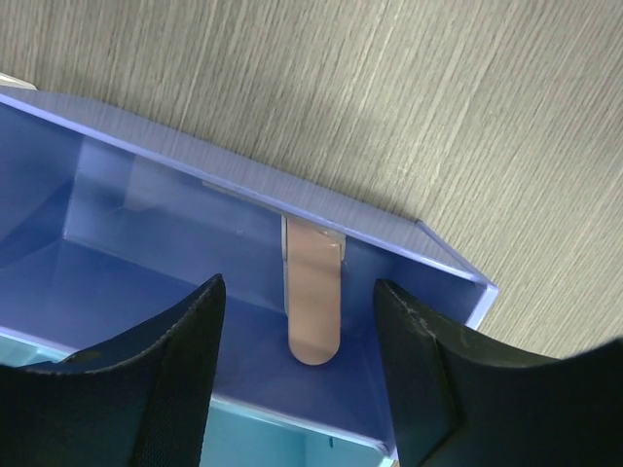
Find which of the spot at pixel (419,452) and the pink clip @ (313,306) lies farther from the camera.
The pink clip @ (313,306) is further.
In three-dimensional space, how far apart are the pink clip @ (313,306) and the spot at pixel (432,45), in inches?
Looks like 4.9 inches.
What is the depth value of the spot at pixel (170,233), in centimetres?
That's 18.9 centimetres.
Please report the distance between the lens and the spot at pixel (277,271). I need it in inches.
Somewhere near 7.7 inches.
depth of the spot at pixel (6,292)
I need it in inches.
It's about 5.5 inches away.
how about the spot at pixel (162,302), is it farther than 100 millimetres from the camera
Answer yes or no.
Yes.
